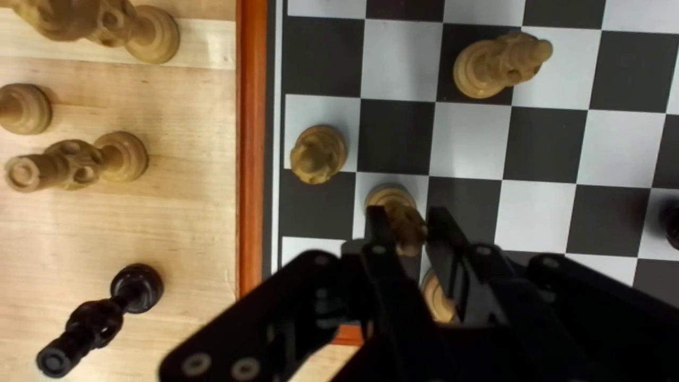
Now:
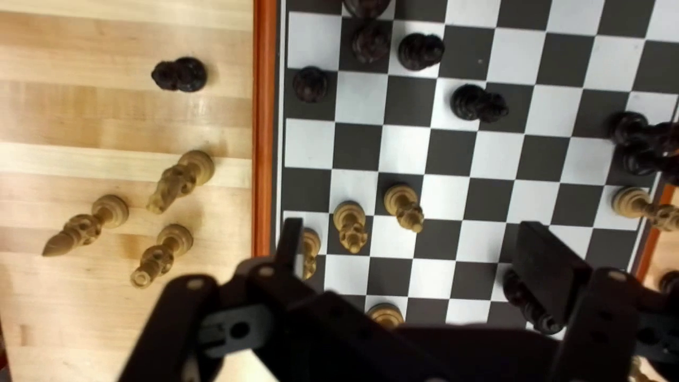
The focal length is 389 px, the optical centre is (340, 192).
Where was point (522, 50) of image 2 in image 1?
out of view
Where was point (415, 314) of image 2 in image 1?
hidden
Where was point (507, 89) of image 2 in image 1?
out of view
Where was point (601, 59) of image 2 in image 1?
out of view
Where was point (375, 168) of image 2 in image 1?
[439, 16]
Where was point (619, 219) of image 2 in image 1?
out of view
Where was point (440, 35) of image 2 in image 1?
out of view
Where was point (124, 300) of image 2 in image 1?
[47, 259]
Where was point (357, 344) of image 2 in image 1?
on the gripper
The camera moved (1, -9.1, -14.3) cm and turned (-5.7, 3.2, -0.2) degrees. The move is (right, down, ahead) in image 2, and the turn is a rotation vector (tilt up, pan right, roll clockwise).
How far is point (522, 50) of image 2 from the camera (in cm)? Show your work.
Same point in image 1: out of view, so can't triangulate
Depth by eye ≈ 31.2 cm
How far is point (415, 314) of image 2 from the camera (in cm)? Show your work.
Same point in image 1: hidden, so can't triangulate
Depth by eye ≈ 38.0 cm
